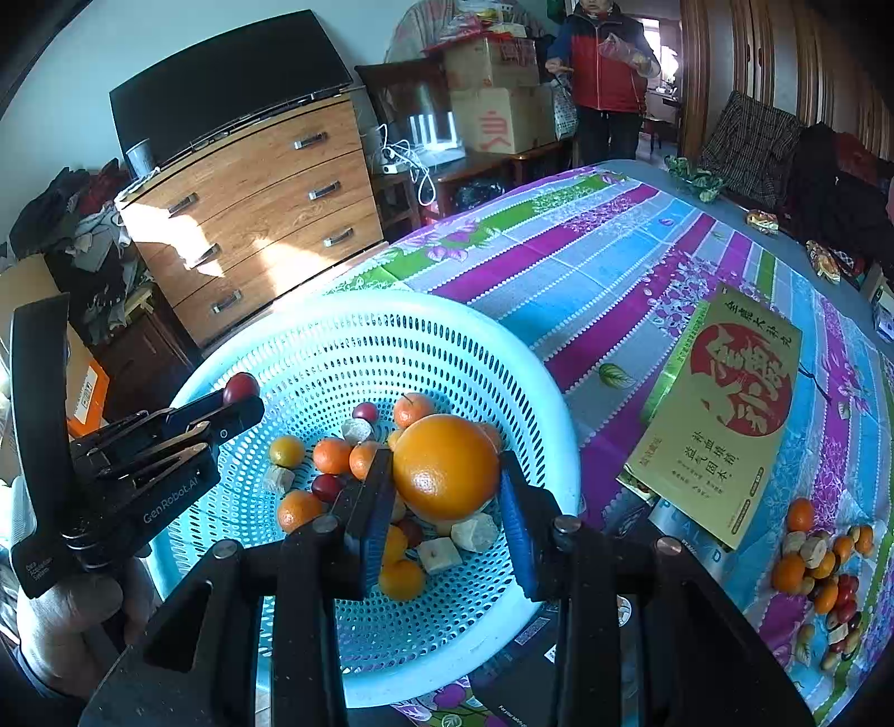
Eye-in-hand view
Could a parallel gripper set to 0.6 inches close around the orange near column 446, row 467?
No
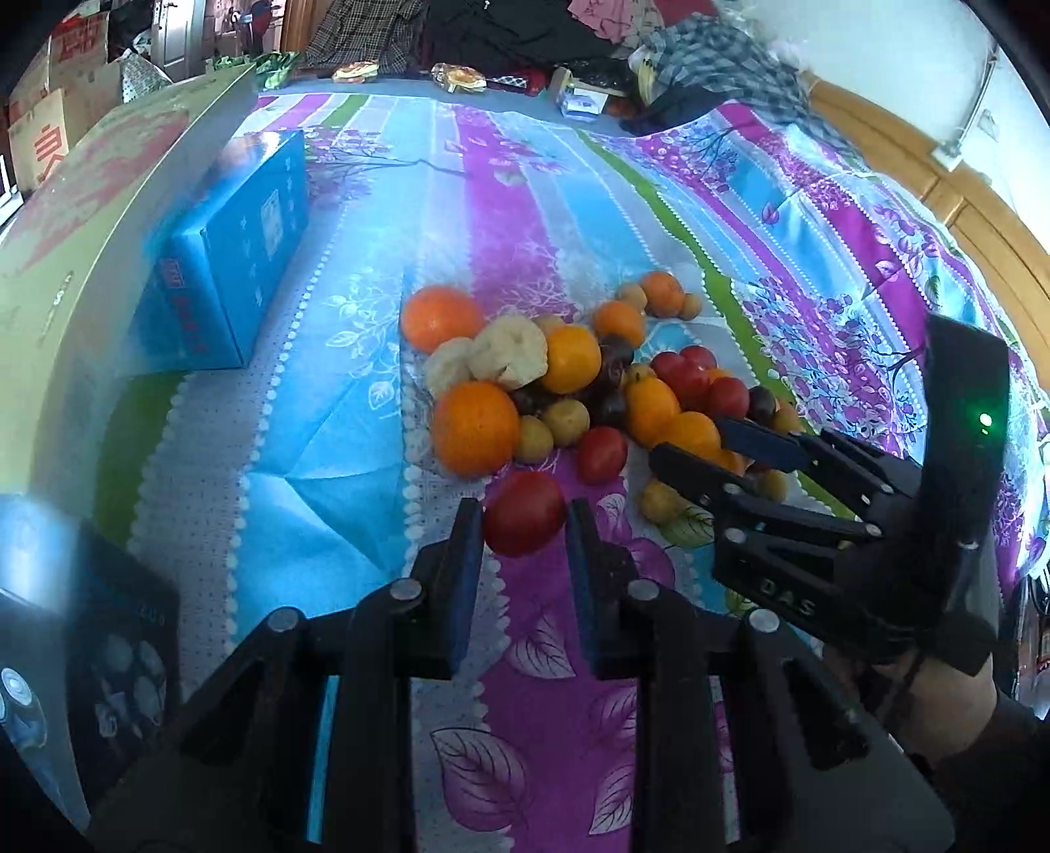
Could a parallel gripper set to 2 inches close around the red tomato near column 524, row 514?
Yes
